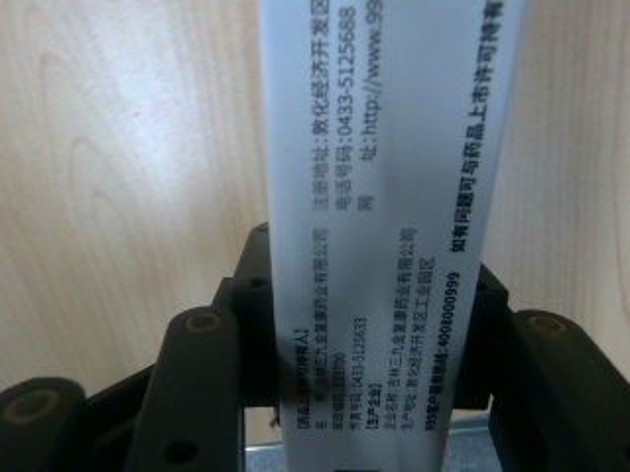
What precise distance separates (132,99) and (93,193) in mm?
42

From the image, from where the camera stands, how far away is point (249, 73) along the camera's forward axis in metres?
0.153

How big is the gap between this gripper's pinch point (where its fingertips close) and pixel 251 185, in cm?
7.1

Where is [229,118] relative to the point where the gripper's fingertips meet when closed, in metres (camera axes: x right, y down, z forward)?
(-0.039, -0.050, 0.047)

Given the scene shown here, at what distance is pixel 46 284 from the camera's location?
0.184 m

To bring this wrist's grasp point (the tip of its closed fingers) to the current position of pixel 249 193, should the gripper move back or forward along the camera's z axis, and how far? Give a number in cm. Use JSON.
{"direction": "forward", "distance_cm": 5.9}

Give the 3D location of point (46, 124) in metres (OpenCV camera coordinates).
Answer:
(-0.101, -0.042, 0.158)

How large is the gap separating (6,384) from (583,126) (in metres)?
0.283

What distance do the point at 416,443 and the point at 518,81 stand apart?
0.134 meters

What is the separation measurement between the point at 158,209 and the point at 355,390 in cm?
12.4

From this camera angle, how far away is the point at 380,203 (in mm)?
63

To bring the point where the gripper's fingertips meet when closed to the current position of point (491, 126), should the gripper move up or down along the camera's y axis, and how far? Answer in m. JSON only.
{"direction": "up", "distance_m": 0.021}

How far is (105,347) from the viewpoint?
0.199 metres

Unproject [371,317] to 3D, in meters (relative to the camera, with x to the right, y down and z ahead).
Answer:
(0.009, 0.014, 0.072)

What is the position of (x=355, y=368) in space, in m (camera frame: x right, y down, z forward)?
(0.007, 0.024, 0.077)

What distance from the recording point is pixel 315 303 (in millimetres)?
71

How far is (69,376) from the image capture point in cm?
20.5

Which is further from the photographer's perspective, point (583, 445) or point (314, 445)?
point (314, 445)

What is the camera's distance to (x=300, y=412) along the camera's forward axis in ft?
0.267

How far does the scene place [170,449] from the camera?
0.160 feet

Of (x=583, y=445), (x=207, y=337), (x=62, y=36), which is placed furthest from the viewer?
(x=62, y=36)

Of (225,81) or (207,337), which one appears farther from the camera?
(225,81)

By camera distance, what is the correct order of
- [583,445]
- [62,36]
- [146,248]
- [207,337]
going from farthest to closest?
[146,248] > [62,36] > [207,337] > [583,445]

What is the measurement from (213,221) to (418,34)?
0.136 meters

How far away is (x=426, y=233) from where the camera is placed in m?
0.065

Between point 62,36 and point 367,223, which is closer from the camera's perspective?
point 367,223
